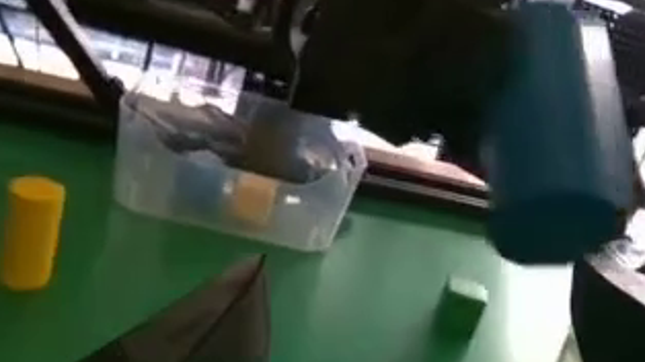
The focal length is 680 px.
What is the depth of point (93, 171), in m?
0.581
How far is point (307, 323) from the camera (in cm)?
46.5
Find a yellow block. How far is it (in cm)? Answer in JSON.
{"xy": [35, 196], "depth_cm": 38.1}
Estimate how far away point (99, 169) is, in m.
0.589
